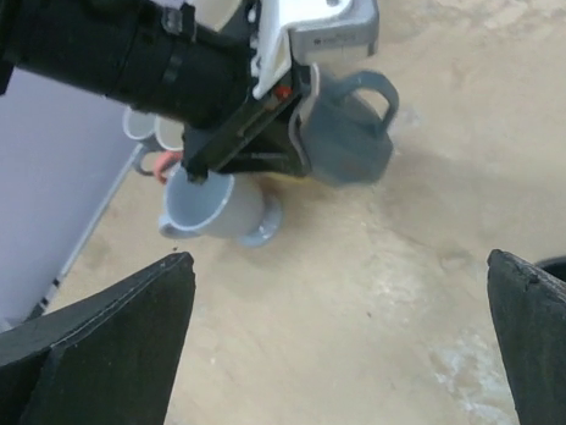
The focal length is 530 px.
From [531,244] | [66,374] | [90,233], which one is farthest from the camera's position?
[90,233]

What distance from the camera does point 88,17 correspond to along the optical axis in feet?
0.816

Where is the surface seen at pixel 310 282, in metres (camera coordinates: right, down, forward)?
(0.028, 0.068, 0.520)

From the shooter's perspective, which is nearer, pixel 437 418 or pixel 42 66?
pixel 42 66

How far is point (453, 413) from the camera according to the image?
406 millimetres

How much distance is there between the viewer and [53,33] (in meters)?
0.246

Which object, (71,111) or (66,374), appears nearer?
(66,374)

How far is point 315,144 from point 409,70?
218 millimetres

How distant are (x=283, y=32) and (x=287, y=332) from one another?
1.112ft

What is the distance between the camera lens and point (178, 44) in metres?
0.272

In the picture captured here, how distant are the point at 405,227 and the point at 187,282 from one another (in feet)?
1.191

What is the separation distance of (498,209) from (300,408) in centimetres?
24.9

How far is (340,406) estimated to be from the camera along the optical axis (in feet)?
1.512

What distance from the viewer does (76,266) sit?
0.732 m

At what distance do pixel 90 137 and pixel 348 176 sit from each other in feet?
1.515

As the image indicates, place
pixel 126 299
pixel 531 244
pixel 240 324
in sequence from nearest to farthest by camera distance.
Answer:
pixel 126 299
pixel 531 244
pixel 240 324

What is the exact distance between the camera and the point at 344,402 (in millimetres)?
460

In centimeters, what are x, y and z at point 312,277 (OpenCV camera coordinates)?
(3.0, 6.4, 52.0)

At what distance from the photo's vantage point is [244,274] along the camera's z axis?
1.863 feet

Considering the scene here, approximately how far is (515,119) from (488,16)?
123mm

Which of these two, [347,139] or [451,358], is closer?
[347,139]

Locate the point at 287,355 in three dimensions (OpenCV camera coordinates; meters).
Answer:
(0.005, 0.135, 0.507)

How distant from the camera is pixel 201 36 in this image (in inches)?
11.09
